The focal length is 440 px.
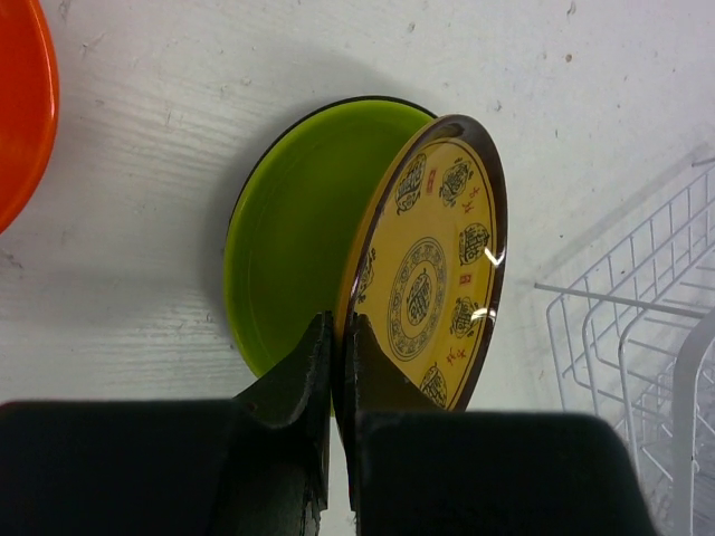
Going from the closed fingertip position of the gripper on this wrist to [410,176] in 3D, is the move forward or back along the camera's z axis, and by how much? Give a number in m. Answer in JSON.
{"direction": "forward", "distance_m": 0.020}

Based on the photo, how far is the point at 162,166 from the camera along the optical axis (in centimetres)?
17.0

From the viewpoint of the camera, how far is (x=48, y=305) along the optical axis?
16.1 centimetres

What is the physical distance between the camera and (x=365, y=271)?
15.7 cm

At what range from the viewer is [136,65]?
15.8 centimetres

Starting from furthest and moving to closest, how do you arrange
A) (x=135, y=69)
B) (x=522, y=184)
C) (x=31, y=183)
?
1. (x=522, y=184)
2. (x=135, y=69)
3. (x=31, y=183)

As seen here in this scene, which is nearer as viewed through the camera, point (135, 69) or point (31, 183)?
point (31, 183)

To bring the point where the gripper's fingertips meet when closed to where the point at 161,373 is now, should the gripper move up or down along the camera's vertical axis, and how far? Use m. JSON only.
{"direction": "down", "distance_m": 0.020}

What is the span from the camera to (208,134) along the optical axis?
0.176m

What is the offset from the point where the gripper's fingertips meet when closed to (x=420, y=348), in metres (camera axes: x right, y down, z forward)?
(0.035, 0.012, 0.058)

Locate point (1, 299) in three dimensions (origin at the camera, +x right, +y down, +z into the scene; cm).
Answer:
(-12.9, 1.0, 15.3)

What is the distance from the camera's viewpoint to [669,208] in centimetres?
39.7

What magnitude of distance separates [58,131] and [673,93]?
42.7 cm

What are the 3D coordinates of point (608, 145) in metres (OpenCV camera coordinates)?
(0.183, -0.094, 0.324)

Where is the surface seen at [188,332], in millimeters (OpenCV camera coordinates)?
(-77, 27, 190)

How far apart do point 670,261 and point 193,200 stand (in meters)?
0.445

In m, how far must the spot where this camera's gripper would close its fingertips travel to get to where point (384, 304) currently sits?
0.033

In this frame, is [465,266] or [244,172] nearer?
[244,172]

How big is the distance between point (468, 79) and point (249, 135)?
0.129m

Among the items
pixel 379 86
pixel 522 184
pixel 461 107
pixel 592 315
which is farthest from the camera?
pixel 592 315

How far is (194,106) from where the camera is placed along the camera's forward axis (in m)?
0.171

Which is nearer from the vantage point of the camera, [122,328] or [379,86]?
[122,328]

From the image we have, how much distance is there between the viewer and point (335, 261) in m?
0.204

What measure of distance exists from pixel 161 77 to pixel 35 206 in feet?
0.213

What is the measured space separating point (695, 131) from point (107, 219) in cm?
46.9

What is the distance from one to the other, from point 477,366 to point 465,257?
2.32 inches

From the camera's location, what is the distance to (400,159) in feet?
0.469
